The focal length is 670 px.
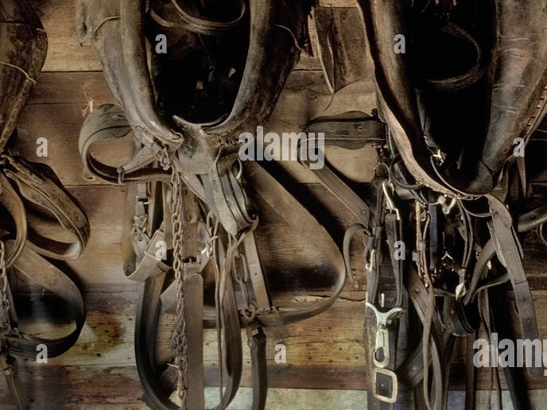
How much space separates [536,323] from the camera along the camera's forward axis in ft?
5.74

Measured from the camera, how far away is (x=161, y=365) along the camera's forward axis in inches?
78.2

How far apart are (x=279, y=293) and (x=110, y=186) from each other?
0.57 metres

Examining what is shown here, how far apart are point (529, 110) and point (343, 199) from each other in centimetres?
53

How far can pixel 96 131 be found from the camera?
1680 mm

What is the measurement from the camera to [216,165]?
5.22ft

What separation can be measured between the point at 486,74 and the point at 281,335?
37.5 inches

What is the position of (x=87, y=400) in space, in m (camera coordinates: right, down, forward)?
(-0.57, 0.59, 2.06)

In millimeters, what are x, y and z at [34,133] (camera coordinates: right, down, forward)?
(-661, -200, 1853)

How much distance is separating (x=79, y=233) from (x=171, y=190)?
0.91 feet

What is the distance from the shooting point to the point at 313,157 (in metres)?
1.80

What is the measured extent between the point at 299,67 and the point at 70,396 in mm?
1204

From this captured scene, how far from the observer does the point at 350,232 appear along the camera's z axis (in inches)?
71.0

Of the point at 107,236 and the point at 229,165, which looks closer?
the point at 229,165

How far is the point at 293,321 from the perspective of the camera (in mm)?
1884

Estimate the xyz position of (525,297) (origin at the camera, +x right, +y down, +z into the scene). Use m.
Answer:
(0.65, 0.24, 1.72)

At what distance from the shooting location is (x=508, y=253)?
66.2 inches

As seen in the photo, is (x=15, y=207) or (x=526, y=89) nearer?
(x=526, y=89)

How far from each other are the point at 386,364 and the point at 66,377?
96 cm

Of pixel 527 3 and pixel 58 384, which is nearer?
pixel 527 3

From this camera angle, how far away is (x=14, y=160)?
5.65ft
